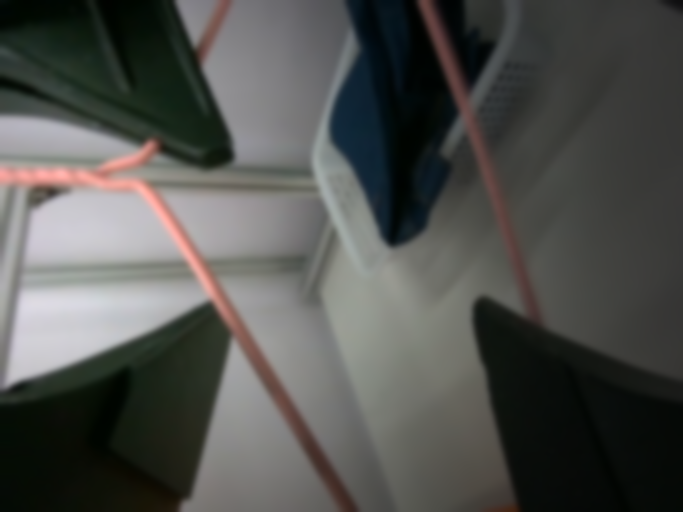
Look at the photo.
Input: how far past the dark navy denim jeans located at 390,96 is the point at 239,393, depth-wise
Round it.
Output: 35 centimetres.
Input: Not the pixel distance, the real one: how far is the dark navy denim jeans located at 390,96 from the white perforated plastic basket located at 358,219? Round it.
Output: 22 centimetres.
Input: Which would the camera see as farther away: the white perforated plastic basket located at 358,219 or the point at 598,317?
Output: The white perforated plastic basket located at 358,219.
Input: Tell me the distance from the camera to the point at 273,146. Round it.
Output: 73 centimetres.
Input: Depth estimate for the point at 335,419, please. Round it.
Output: 78 centimetres.
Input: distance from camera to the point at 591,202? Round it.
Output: 37 centimetres.
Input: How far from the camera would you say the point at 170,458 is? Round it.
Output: 10 centimetres.
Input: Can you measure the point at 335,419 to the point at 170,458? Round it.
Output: 73 centimetres.
